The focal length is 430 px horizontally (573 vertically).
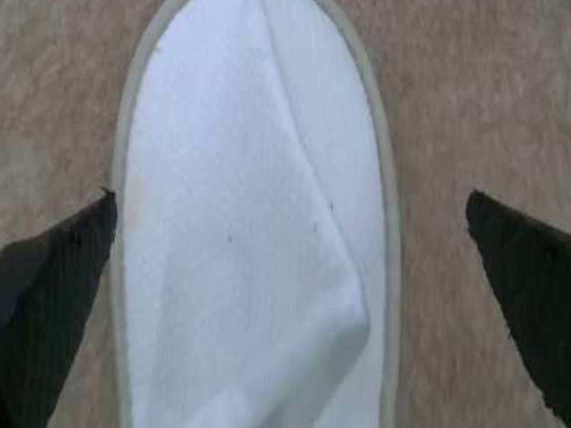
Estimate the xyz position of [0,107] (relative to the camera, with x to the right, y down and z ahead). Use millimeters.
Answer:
(-114, -32, 163)

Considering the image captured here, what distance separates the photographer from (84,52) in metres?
0.17

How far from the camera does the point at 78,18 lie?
17.3 centimetres

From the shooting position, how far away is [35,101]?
0.537 feet

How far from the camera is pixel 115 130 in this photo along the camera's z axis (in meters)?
0.17

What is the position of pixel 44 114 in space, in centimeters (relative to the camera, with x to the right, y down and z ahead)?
(-9.5, -2.9, 16.2)

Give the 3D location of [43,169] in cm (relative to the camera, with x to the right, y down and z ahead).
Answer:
(-9.2, -1.3, 15.7)

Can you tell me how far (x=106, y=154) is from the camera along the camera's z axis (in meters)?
0.16

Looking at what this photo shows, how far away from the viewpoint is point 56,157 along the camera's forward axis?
15.8cm

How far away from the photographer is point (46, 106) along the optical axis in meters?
0.16

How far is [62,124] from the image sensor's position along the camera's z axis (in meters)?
0.16

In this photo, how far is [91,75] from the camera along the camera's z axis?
0.17m
